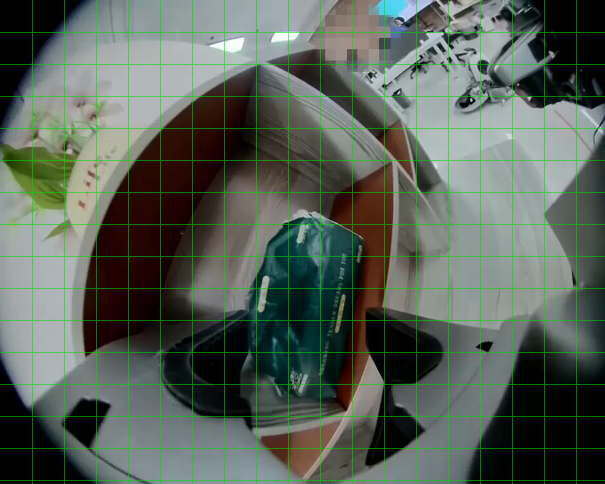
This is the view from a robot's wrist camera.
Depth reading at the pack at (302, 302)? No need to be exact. 11 centimetres or so.
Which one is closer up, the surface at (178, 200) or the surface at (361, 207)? I'd say the surface at (178, 200).
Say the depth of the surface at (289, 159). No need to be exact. Looks like 22 centimetres.
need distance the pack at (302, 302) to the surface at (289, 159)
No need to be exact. Straight line: 21 centimetres.
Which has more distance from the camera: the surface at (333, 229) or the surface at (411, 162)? the surface at (411, 162)
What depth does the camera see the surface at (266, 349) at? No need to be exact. 10 centimetres, roughly.
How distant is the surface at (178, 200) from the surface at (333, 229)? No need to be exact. Close to 16 centimetres.
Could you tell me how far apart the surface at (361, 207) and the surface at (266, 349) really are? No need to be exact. They're about 20 centimetres apart.
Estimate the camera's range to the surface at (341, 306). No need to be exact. Around 12 centimetres.
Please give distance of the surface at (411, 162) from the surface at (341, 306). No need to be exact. Just about 27 centimetres.
